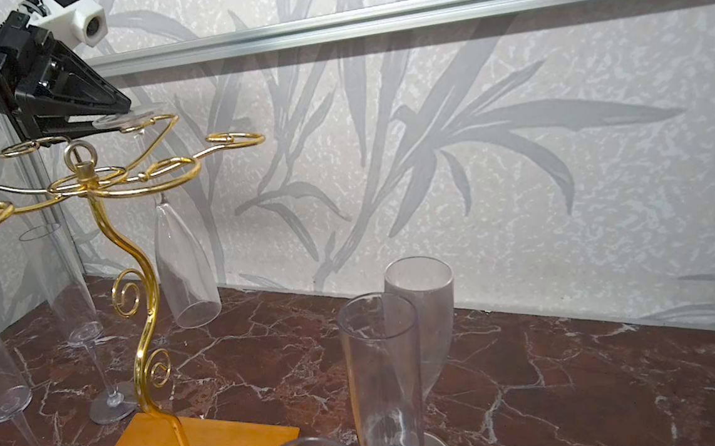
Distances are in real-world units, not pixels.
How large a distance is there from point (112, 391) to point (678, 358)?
0.71m

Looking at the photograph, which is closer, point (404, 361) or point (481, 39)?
point (404, 361)

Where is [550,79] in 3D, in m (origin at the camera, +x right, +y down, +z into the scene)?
(0.224, -0.158, 0.579)

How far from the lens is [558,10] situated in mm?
551

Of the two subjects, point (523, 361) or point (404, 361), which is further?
point (523, 361)

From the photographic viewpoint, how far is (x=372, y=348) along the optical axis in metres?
0.24

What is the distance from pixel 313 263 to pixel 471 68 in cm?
37.1

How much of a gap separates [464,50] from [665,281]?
389 millimetres

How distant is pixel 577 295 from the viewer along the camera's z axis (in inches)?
26.44

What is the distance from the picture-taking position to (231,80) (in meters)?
0.66

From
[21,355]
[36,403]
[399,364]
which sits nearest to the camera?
[399,364]

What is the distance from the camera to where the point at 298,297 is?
0.72m

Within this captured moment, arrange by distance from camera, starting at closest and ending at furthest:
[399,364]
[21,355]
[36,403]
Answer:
[399,364] → [36,403] → [21,355]

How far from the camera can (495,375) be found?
54.4cm

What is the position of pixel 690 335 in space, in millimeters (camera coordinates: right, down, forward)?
(402, 135, 597)

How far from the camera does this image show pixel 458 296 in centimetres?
71.3

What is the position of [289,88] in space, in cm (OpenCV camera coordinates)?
(-10.8, -18.7, 64.6)

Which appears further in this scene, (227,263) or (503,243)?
(227,263)

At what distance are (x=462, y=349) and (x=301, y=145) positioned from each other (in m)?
0.37

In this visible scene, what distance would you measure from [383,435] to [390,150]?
1.458 ft

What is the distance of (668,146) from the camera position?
0.58 m

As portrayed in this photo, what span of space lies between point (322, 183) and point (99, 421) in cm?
45.8

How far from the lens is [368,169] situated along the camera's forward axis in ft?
2.20
